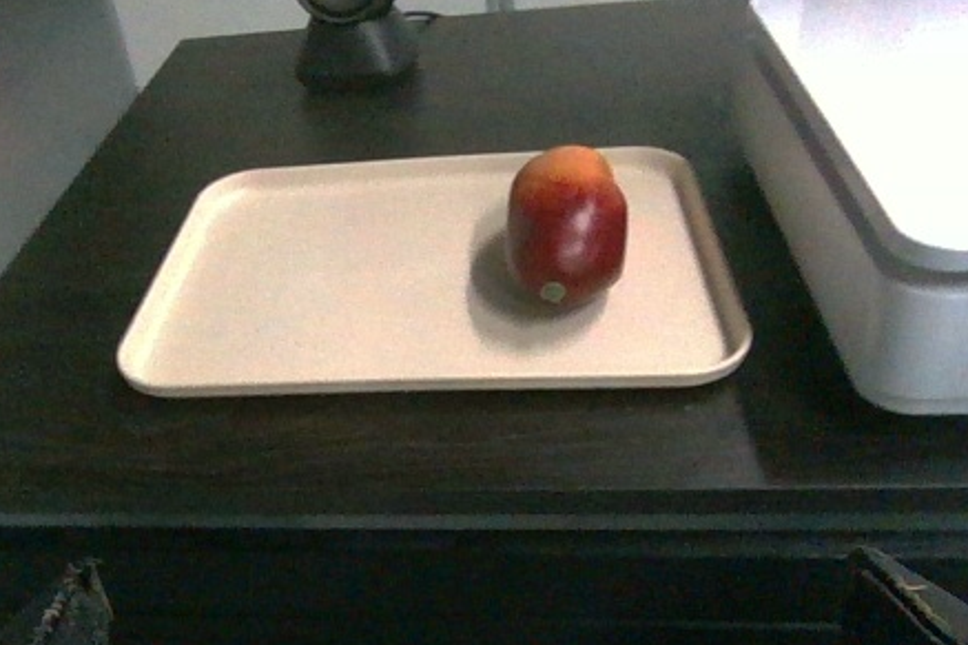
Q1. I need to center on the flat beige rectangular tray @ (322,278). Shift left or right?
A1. left

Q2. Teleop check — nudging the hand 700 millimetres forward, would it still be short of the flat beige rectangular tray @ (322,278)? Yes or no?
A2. No.

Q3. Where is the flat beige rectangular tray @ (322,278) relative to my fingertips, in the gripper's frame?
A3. Left: 43 millimetres / down: 125 millimetres / forward: 395 millimetres.

